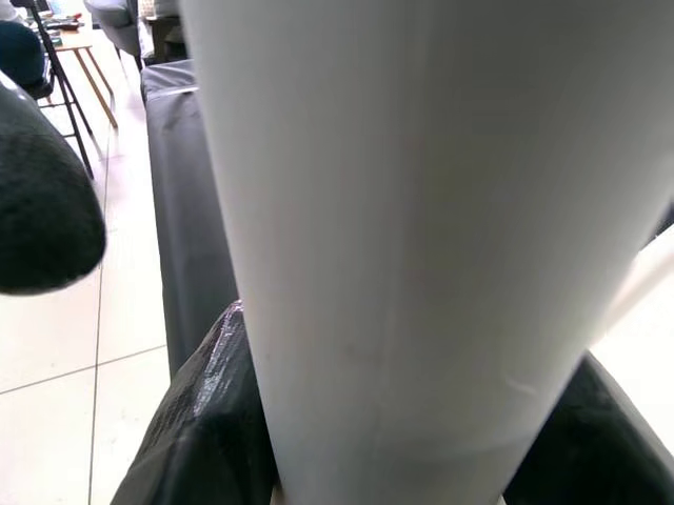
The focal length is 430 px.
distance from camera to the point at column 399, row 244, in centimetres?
about 4.7 centimetres

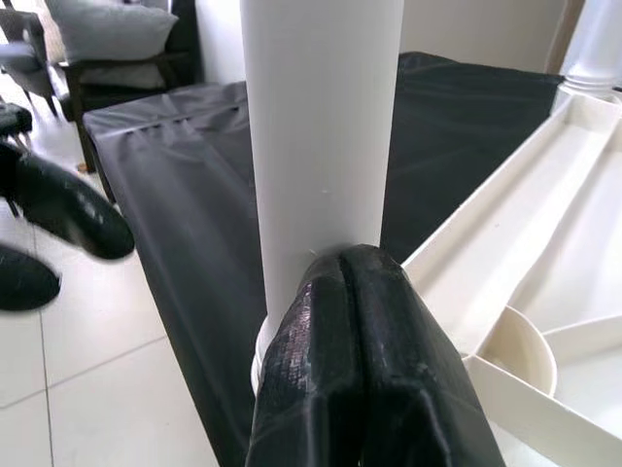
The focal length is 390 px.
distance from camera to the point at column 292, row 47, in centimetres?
about 7.7 centimetres

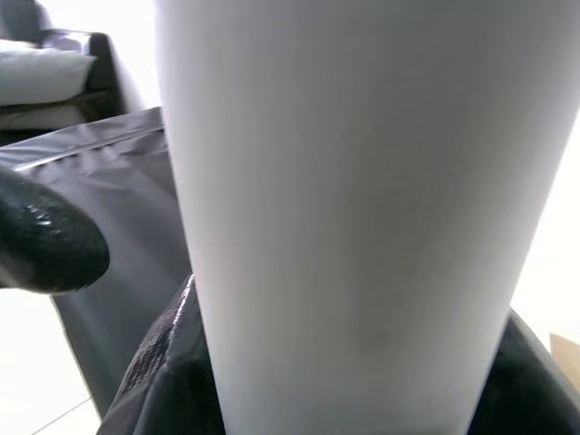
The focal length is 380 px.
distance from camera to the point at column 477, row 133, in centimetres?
about 4.3 centimetres

